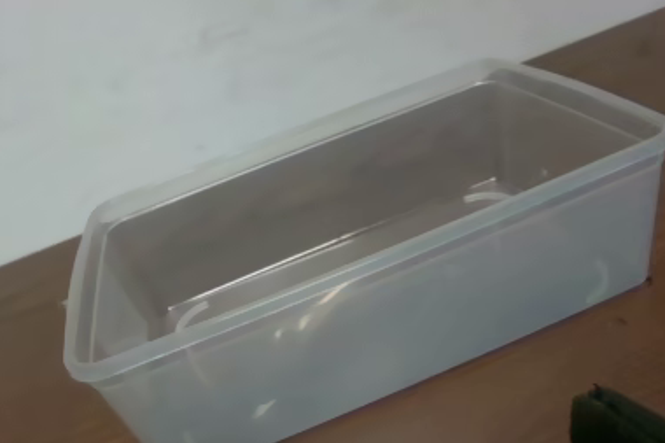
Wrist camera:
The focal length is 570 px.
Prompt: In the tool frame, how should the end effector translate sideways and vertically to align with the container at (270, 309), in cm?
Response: left 1.1, down 7.6

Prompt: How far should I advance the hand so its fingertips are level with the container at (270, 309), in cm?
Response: 14.1

